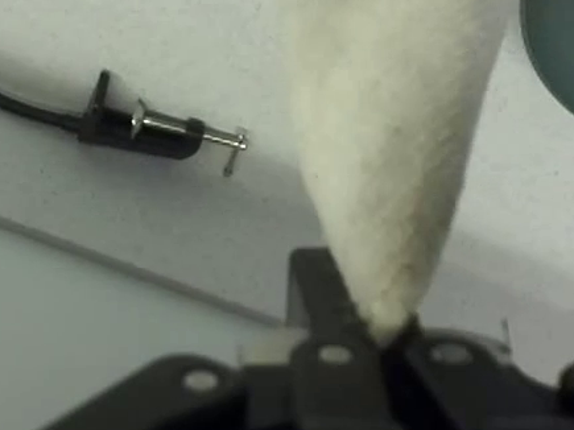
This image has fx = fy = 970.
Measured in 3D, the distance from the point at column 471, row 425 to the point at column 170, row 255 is 55.8 cm.
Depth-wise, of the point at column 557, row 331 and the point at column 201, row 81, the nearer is the point at column 201, row 81.
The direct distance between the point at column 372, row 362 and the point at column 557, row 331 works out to 64.9 cm.
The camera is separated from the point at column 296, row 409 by 11.5 cm.
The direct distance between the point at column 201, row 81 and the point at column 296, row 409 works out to 53.8 cm.
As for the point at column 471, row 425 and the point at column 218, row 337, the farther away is the point at column 218, row 337.
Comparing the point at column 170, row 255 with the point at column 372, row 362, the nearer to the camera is the point at column 372, row 362.
